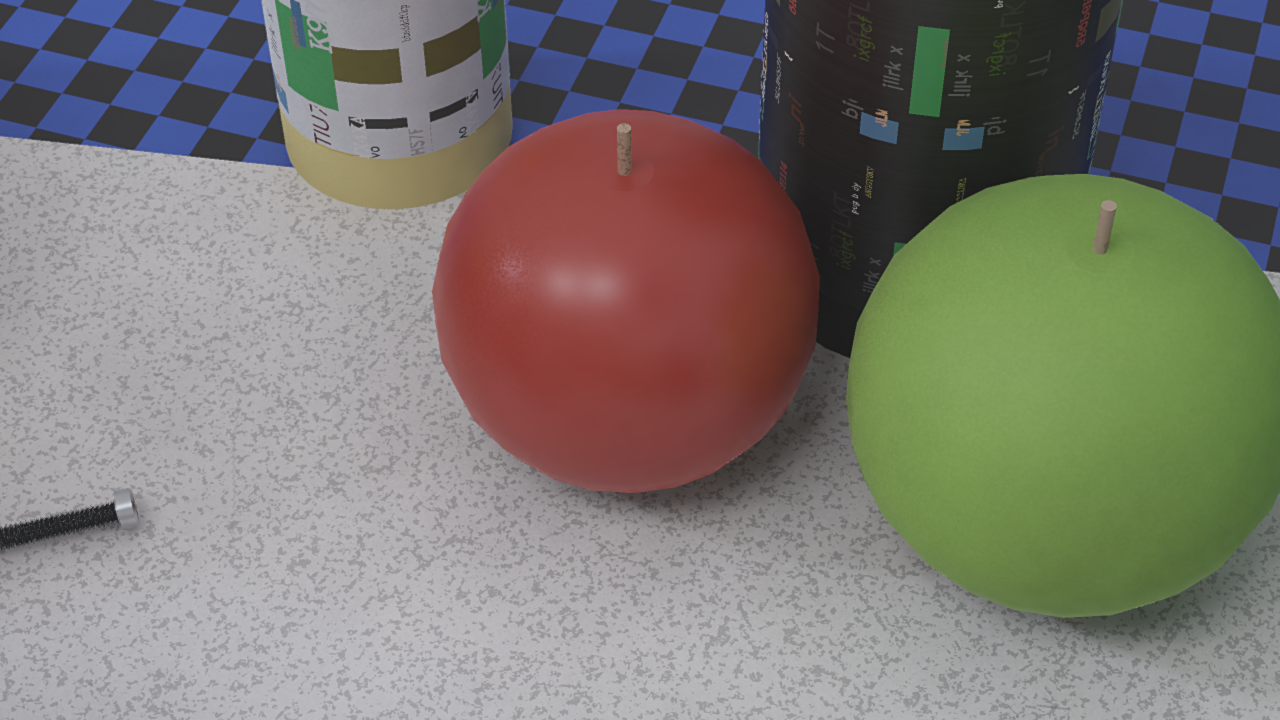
camera depth of the bolt at pixel (72,521) (centimeters) ... 43
measured depth of the point at (664,298) (centimeters) ... 39
the point at (1172,290) camera range (centimeters) ... 38
line length the point at (893,373) to the bolt at pixel (72,521) (centimeters) ... 16
the point at (1163,359) camera distance (centimeters) ... 37
true distance the point at (1172,290) to the point at (240,581) (centimeters) ... 18
the point at (240,581) camera distance (centimeters) ... 43
camera depth of the point at (583,366) (centimeters) ... 40
